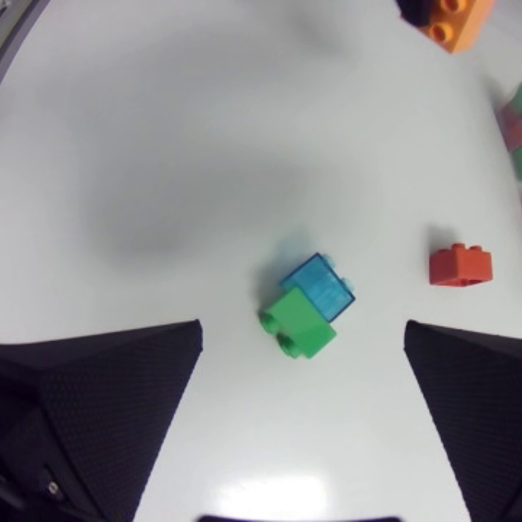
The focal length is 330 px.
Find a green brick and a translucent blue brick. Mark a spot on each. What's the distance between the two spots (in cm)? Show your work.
Green brick: at (293, 321), depth ≈ 15.4 cm
Translucent blue brick: at (328, 292), depth ≈ 16.3 cm
Gap across the image ≈ 2.1 cm
Depth gap = 16.3 - 15.4 = 0.9 cm
Straight-line distance = √(gap across the image² + depth gap²) = √(2.1² + 0.9²) = 2.3 cm
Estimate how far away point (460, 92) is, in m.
0.279
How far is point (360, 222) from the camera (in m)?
0.212
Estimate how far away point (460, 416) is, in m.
0.068
